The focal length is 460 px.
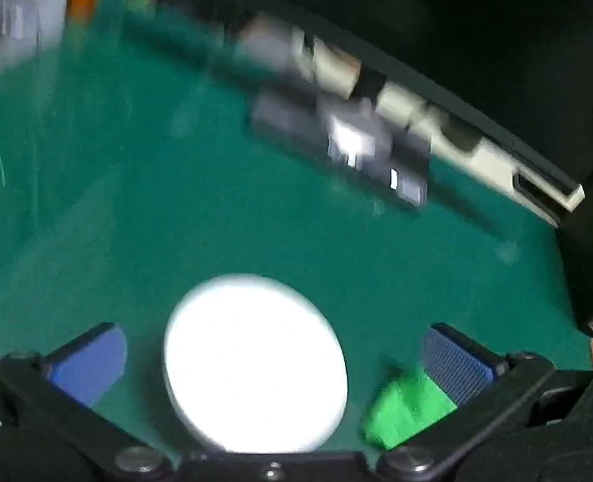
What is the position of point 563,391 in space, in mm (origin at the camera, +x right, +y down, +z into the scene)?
(59, 34, 86)

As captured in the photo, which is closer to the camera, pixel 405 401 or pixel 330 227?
pixel 405 401

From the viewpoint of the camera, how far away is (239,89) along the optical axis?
52.3 centimetres

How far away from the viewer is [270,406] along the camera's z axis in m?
0.242

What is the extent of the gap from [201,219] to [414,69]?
10.35 inches

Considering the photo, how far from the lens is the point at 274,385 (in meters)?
0.251

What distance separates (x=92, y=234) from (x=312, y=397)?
201 mm

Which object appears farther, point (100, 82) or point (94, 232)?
point (100, 82)

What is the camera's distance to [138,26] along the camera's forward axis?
21.04 inches

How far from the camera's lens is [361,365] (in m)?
0.351

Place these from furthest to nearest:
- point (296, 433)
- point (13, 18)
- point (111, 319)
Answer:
point (13, 18), point (111, 319), point (296, 433)

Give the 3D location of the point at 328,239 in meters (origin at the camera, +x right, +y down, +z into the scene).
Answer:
(0.029, -0.002, 0.424)

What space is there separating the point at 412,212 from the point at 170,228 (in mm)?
273

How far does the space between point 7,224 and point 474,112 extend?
0.451 meters

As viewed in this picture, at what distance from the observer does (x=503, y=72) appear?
0.409 metres

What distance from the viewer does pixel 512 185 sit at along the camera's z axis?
0.768 meters

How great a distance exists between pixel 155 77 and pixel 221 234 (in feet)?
0.740

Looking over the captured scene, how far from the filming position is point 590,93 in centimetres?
38.8

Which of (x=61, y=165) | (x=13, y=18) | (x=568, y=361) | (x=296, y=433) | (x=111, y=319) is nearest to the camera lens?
(x=296, y=433)

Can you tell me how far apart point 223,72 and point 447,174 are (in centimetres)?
32.2

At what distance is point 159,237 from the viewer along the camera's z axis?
1.147 feet

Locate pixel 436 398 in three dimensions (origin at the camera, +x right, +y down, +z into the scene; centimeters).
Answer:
(10.9, 12.2, 33.0)

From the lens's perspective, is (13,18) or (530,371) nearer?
(530,371)
